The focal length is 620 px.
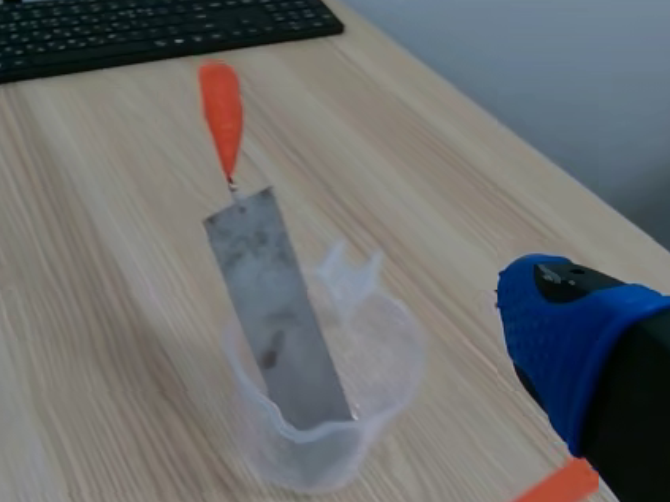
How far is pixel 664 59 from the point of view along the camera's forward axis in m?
0.801

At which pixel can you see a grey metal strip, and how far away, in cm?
(271,304), 29.6 cm

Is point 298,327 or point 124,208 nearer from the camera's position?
point 298,327

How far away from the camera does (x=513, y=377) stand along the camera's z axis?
40.2 cm

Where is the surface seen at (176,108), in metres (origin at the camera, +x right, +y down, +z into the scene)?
(-0.142, -0.127, 0.548)

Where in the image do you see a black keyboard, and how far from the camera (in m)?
(129, 27), 0.607 m

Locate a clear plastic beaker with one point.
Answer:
(319, 461)

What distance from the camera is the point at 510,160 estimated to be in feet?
1.885

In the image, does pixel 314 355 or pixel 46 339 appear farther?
pixel 46 339

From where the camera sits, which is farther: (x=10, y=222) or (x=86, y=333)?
(x=10, y=222)

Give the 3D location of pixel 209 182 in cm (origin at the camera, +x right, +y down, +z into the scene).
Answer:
(-9.9, -5.4, 48.6)

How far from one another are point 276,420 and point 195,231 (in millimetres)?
217

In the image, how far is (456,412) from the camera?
376mm

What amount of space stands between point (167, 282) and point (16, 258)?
0.101 metres

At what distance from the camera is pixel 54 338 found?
14.30 inches

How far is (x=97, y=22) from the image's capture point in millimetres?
599

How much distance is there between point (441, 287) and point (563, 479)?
14.9cm

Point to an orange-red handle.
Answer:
(220,114)

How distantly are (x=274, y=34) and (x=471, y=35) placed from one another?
0.965ft

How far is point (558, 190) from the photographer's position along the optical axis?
554mm

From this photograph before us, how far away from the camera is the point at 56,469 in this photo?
1.015 ft
